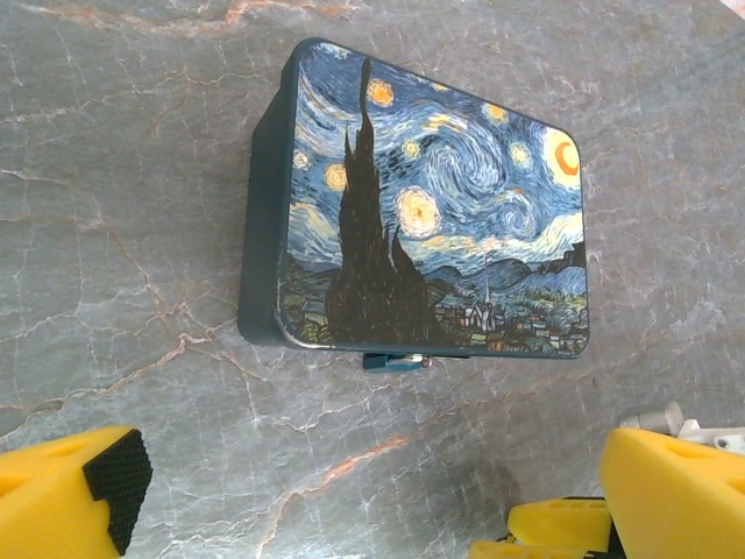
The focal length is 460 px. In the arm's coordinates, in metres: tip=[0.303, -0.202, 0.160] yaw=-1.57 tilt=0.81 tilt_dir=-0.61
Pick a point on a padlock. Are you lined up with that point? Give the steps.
Padlock: at (397, 362)
Spot straight below the gripper: (217, 401)
Offset right in the image: about 0.082 m
Offset up in the image: about 0.018 m
Image right, in the arm's axes = (cos(yaw), sin(yaw)) = (cos(-1.57), sin(-1.57)) = (0.001, -1.000)
Image up, in the arm's axes = (-sin(yaw), cos(yaw)) = (1.000, 0.001)
Move = offset right * image right + offset up * image up = 0.082 * (0.001, -1.000) + 0.018 * (1.000, 0.001) = (0.018, -0.082) m
New position = tip + move = (0.303, -0.202) + (0.018, -0.082) = (0.321, -0.284) m
Length of the move = sqrt(0.018^2 + (-0.082)^2) = 0.084 m
Lined up (within 0.02 m)? 0.084 >= 0.02, so no
